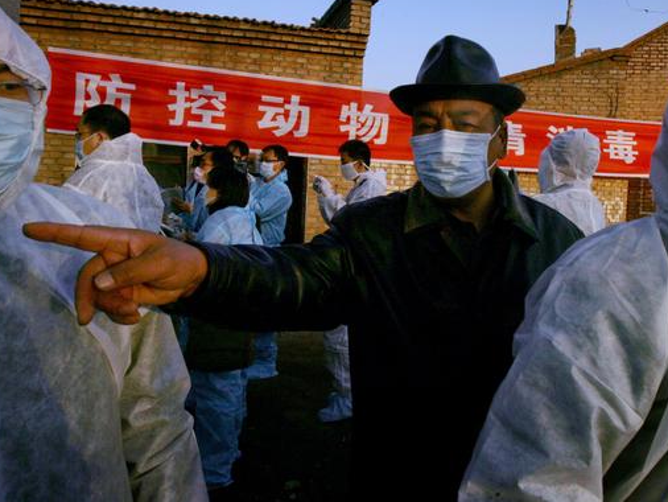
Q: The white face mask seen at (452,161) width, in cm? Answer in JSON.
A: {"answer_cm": 15.8}
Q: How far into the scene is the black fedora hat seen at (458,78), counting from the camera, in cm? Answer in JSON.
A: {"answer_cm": 146.7}
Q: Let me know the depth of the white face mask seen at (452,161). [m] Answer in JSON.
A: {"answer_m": 1.475}
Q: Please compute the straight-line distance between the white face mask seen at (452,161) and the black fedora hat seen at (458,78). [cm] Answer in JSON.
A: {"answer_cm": 16.2}
